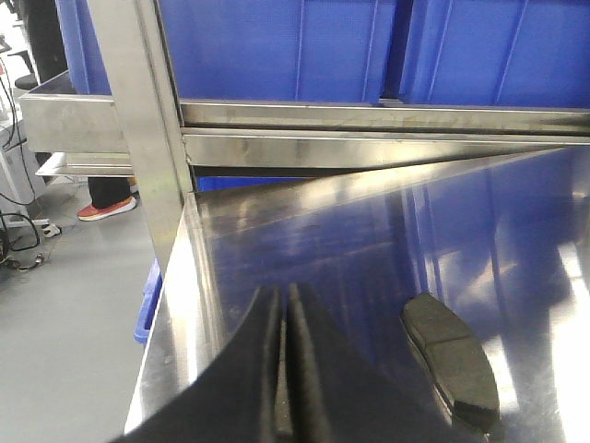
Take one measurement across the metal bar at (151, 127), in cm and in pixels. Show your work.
Real size ≈ 6.2 cm
Edges: (125, 135), (178, 121)
Size in the image = √((178 − 125)² + (135 − 121)²) = 55 px
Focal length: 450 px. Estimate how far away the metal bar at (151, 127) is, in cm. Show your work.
Distance from the camera = focal length × real size ÷ size in the image = 450 × 6.2 ÷ 55 = 50.7 cm
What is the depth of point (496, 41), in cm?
61.0
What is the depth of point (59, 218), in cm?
218.1
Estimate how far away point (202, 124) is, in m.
0.558
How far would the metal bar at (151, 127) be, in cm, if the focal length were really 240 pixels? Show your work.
Distance from the camera = focal length × real size ÷ size in the image = 240 × 6.2 ÷ 55 = 27.1 cm
